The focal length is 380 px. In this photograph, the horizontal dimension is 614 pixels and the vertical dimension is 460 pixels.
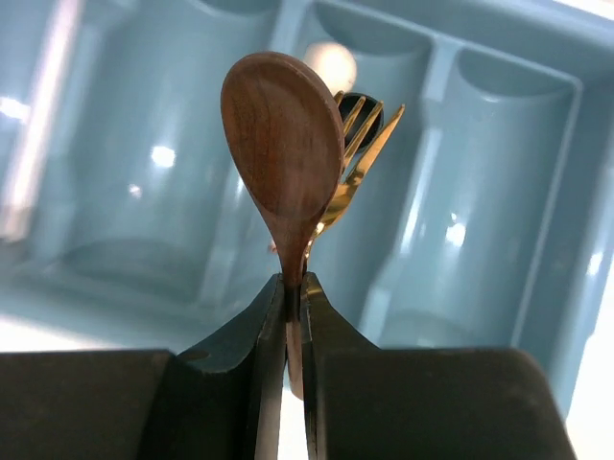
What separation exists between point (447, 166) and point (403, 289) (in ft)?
0.378

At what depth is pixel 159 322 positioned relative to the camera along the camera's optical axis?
9.45 inches

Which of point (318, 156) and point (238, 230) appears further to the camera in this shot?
point (238, 230)

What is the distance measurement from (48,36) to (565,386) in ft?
1.363

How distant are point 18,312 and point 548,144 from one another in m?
0.398

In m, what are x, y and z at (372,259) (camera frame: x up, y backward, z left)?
(-0.020, -0.289, -0.049)

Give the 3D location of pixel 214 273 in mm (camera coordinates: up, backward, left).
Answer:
(-30, -274, 68)

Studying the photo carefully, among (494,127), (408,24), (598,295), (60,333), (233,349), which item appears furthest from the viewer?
(494,127)

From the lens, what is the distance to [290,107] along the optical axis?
104 mm

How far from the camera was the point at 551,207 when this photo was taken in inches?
11.42

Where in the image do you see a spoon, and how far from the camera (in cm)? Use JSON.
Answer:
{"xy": [283, 144], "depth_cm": 10.9}

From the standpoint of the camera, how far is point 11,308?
22.6 centimetres

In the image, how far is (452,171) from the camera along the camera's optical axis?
13.09 inches

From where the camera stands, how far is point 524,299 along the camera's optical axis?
0.952ft

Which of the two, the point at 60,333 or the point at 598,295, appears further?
the point at 598,295

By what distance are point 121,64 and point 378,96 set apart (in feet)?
0.661

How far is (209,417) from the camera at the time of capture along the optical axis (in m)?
0.042

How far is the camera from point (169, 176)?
31.3 centimetres

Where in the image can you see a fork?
(344,197)
